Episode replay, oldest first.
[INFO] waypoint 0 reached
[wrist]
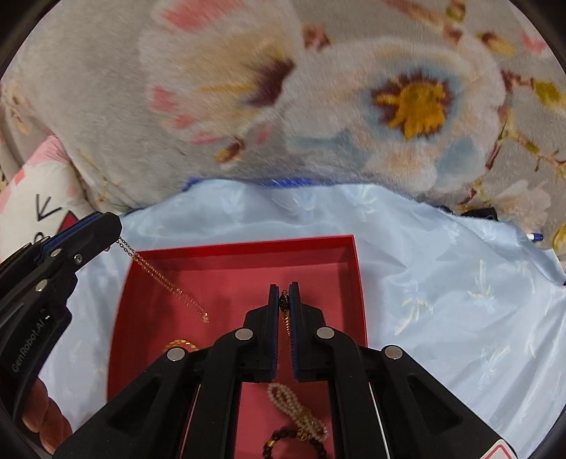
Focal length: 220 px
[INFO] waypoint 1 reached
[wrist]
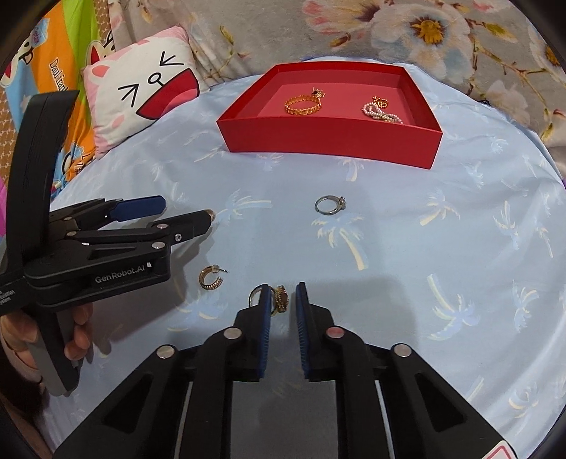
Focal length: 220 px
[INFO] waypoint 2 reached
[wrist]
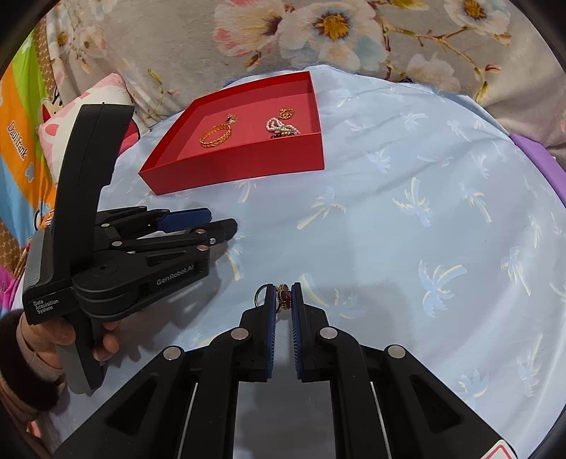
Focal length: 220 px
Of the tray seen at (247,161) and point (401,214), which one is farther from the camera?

The tray seen at (247,161)

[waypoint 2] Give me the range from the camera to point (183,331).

About 0.142 meters

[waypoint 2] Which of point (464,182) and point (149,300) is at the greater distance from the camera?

Point (464,182)

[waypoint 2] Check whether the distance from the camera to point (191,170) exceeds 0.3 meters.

No

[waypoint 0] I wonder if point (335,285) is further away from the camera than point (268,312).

Yes

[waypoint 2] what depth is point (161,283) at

About 0.097 meters

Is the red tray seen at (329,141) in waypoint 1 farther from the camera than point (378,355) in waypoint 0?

Yes

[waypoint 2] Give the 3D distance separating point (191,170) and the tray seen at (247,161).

About 0.072 meters

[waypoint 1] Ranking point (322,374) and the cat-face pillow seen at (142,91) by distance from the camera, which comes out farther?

The cat-face pillow seen at (142,91)

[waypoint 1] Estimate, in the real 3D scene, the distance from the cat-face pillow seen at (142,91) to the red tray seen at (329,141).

About 0.520 meters

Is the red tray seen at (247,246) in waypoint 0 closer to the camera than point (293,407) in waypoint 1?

No

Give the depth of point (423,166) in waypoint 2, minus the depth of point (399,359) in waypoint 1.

0.143 meters

